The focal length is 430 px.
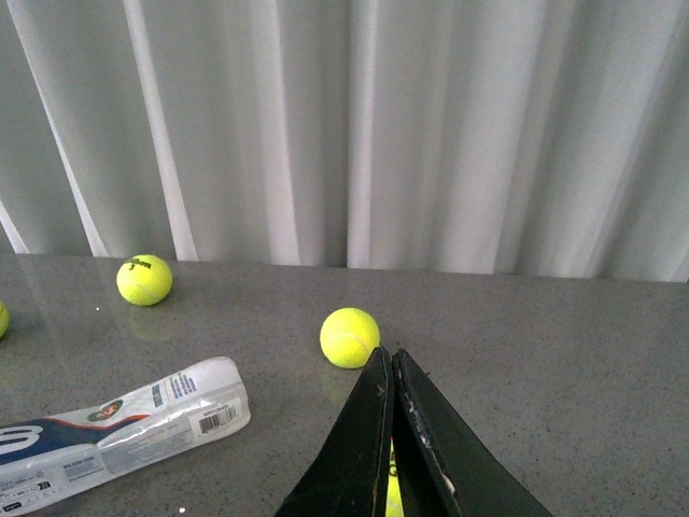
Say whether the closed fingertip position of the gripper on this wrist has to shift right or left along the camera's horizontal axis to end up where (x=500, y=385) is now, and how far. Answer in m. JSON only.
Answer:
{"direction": "right", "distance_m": 0.163}

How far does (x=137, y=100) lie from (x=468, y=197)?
1.596 ft

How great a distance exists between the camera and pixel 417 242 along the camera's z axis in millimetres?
693

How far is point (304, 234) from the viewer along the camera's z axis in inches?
26.18

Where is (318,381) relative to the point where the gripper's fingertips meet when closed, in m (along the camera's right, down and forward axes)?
(-0.037, 0.107, 0.371)

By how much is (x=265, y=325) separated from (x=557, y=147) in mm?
476

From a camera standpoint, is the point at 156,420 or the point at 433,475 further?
the point at 156,420

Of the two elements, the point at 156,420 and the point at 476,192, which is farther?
the point at 476,192

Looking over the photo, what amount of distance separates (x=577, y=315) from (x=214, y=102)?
57.5 centimetres

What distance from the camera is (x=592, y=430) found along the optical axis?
0.419m

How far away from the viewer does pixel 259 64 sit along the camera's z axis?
1.753 feet

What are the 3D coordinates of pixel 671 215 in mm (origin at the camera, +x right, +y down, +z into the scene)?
(480, -70, 624)

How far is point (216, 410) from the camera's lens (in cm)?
37.1

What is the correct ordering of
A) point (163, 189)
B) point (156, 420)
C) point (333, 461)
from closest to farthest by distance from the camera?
point (333, 461) < point (156, 420) < point (163, 189)

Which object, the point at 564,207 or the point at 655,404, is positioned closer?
the point at 655,404

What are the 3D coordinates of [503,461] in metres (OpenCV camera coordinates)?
(0.144, 0.180, 0.388)

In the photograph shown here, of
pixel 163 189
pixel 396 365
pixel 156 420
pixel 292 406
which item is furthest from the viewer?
pixel 163 189

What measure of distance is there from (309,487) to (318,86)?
1.857 ft

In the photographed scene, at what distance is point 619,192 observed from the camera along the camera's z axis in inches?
23.81

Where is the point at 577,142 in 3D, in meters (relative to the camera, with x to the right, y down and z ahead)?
(0.320, -0.167, 0.586)

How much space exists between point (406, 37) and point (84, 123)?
17.68 inches

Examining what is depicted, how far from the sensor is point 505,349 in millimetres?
522

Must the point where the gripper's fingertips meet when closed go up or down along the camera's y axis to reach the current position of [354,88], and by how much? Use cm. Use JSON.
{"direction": "up", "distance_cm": 24.9}

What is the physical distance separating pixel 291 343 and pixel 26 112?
0.501m

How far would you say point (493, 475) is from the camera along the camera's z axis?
63 mm

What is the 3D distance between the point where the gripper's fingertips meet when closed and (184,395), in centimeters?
32.2

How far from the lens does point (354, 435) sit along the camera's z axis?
70 mm
